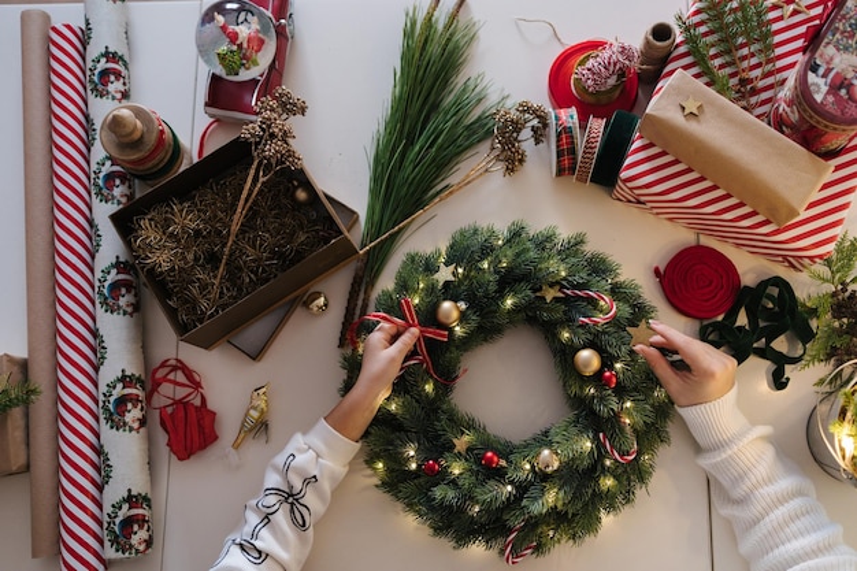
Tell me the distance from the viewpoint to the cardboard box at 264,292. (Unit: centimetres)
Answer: About 124.4 centimetres
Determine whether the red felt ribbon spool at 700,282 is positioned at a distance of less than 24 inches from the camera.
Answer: No
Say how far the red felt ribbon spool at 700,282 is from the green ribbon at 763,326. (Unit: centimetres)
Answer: About 9.9 centimetres
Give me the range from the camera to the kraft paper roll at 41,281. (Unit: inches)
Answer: About 52.3 inches
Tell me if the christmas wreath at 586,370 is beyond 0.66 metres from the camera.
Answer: Yes
